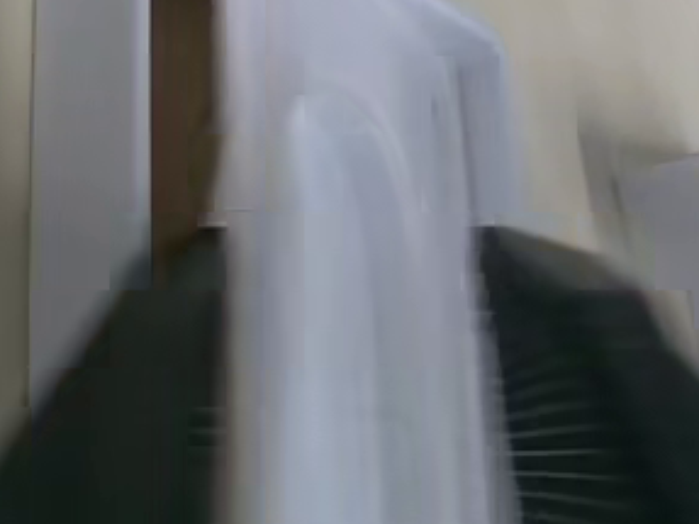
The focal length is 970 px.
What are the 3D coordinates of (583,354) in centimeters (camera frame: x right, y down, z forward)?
(1.9, 0.7, 8.0)

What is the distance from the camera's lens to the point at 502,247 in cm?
10.3

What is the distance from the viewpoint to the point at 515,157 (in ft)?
0.720

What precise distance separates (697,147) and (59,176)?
28.3 cm

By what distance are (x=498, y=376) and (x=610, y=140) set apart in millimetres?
205

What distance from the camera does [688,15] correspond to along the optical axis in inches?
14.52

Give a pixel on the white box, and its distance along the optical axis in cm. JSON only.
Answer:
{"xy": [84, 74], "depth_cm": 11.3}

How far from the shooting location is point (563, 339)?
0.083 m

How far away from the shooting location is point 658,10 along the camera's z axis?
0.340 meters

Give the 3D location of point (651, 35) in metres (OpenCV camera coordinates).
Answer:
(0.102, -0.077, 0.328)

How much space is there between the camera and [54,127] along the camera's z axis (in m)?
0.115

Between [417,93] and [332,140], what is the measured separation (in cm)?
3.7

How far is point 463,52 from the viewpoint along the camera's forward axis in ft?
0.667

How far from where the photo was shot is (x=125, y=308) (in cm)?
9.4
